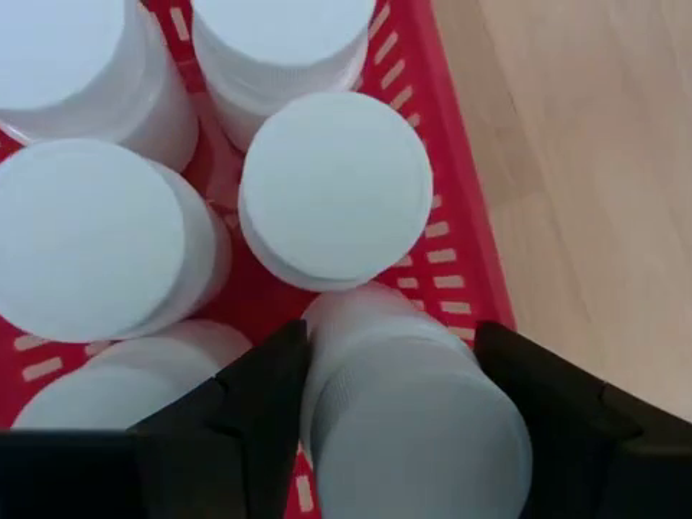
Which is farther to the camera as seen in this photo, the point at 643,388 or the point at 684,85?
the point at 684,85

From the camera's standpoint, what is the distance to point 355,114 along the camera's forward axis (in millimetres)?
88

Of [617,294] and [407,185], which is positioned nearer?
[407,185]

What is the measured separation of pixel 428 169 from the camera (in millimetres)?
90

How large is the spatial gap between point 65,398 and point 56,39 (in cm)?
6.0

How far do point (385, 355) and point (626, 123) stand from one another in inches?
6.60

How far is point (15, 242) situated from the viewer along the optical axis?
76 millimetres

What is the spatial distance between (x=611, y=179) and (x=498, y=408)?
5.84 inches

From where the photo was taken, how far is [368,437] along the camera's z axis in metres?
0.064

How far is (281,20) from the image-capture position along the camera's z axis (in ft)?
0.277

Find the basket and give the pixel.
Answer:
(466, 245)

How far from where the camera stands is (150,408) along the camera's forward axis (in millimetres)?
80

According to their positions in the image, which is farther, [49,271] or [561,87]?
[561,87]

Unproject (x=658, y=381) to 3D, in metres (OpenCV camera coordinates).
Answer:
(0.113, 0.044, 0.169)

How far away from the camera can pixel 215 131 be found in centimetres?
15.2

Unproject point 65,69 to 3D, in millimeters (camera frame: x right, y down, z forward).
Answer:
(-47, -32, 76)

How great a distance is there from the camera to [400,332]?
80 mm

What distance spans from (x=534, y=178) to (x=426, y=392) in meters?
0.133
